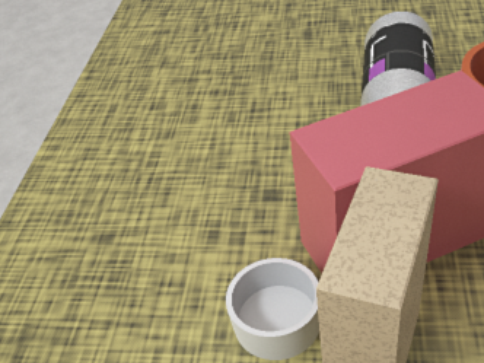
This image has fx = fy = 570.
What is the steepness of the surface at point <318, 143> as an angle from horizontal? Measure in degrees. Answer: around 0°
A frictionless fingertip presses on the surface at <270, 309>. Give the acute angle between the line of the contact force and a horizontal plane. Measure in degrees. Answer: around 90°
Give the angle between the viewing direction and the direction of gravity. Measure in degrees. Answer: around 48°
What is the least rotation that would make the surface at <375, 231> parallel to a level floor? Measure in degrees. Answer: around 0°
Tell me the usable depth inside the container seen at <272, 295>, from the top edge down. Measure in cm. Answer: around 2 centimeters
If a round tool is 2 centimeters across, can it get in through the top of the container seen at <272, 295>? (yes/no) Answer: yes
